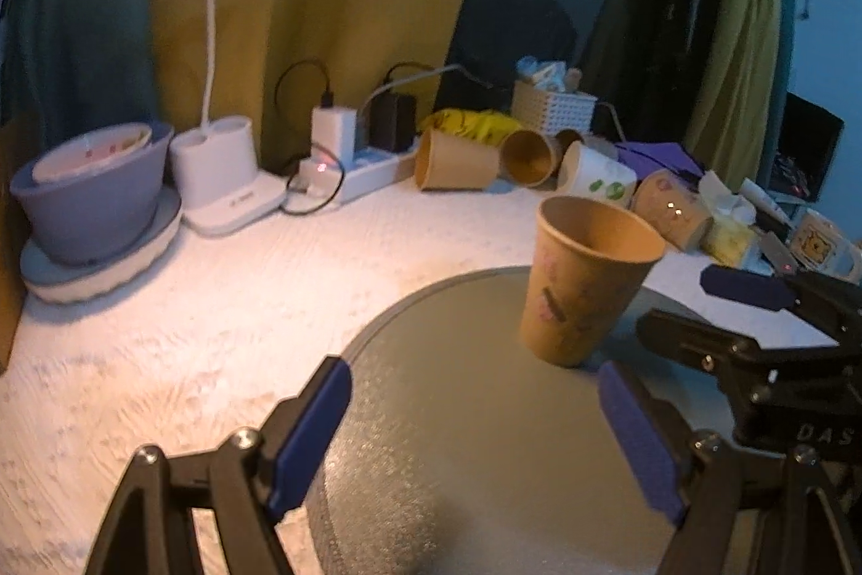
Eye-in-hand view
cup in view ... yes
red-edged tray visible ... no
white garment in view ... no
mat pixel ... (474, 482)
